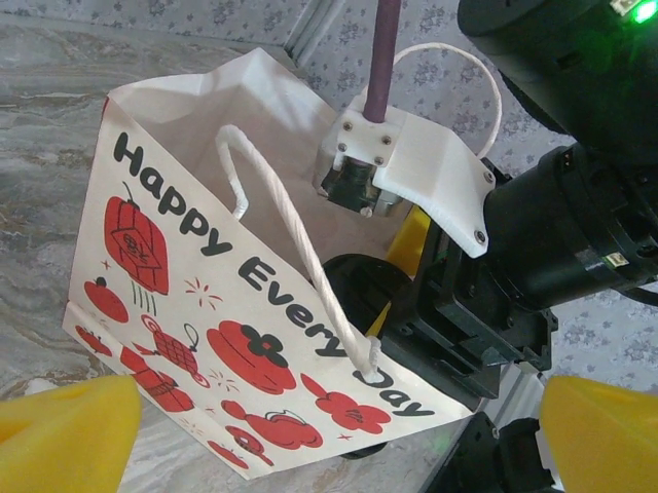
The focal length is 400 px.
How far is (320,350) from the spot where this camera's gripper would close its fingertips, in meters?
0.096

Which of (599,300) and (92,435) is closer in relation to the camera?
(92,435)

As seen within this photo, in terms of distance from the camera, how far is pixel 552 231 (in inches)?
5.87

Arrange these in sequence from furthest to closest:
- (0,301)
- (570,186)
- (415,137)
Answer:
(0,301) → (415,137) → (570,186)

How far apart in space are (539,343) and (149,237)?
197 mm

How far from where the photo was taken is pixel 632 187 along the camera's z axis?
5.10 inches

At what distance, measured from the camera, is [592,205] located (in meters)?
0.137

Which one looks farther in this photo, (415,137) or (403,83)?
(403,83)

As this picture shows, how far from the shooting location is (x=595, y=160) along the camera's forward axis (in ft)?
0.450

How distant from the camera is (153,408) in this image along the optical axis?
0.347 meters

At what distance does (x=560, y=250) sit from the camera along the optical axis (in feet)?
0.489

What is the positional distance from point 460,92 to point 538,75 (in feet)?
2.159

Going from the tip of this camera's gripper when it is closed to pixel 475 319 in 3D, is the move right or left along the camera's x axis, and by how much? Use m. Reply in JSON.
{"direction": "right", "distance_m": 0.052}

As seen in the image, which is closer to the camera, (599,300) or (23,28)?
(23,28)

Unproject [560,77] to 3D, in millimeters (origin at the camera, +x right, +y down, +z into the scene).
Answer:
(53, -40, 94)

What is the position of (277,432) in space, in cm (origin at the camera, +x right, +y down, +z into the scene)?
(-3.7, 12.1, 26.2)

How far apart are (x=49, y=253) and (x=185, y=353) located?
20.4cm

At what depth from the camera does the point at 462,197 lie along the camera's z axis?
6.52 inches

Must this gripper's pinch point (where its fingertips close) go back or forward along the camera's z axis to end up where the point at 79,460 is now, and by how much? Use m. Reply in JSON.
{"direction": "back", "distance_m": 0.019}

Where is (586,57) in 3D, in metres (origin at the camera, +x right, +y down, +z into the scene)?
(0.056, -0.042, 0.088)

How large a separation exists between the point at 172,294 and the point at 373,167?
15.0cm

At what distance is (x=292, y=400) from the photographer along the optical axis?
0.226 metres

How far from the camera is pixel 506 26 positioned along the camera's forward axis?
0.087 metres

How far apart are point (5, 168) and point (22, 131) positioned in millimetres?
52

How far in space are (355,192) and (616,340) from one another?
0.682m

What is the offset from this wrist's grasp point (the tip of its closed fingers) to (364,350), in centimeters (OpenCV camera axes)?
(1.1, 0.8, 7.5)

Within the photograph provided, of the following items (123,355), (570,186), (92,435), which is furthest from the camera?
(123,355)
